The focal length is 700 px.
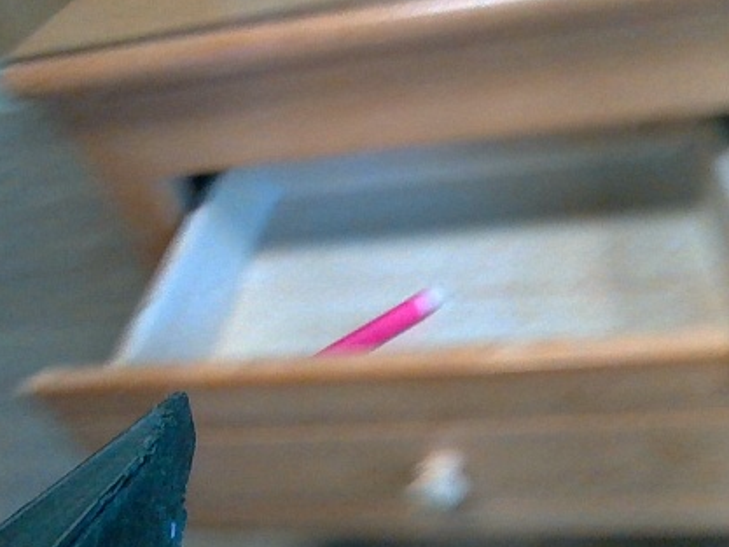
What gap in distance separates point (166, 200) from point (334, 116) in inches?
5.55

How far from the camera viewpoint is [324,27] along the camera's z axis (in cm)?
36.0

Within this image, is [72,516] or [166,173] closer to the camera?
[72,516]

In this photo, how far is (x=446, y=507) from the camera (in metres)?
0.332

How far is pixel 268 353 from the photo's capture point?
1.556 feet

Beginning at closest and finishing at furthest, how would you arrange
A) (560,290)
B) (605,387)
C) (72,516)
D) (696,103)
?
(72,516) < (605,387) < (696,103) < (560,290)

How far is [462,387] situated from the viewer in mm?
289

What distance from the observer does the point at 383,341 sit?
17.73 inches

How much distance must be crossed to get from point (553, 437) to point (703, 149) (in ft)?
0.774

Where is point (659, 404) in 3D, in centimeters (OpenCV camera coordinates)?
(12.2, 5.4, 28.0)

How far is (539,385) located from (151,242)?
317mm

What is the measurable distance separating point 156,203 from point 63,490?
41.4cm

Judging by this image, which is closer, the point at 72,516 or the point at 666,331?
the point at 72,516

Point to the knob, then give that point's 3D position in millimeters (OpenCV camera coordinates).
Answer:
[441,479], at (36, 96, 323)

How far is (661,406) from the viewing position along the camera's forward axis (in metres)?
0.281

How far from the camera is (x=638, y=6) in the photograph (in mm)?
323

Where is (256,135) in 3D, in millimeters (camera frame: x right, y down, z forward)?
(-65, -83, 422)

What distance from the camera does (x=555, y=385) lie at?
280 mm
